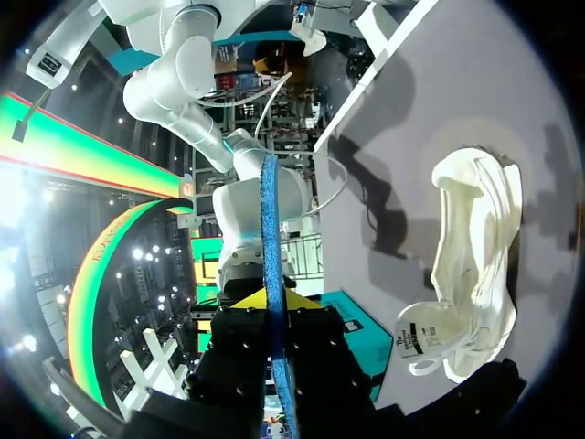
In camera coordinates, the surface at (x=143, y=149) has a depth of 472.9cm.
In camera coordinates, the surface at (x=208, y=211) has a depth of 220.1cm.
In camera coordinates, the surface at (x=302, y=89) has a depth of 250.0cm.
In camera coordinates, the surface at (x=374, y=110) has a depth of 37.1cm.
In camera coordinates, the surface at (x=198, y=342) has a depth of 572.8cm.
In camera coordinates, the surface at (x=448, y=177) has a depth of 11.9cm.
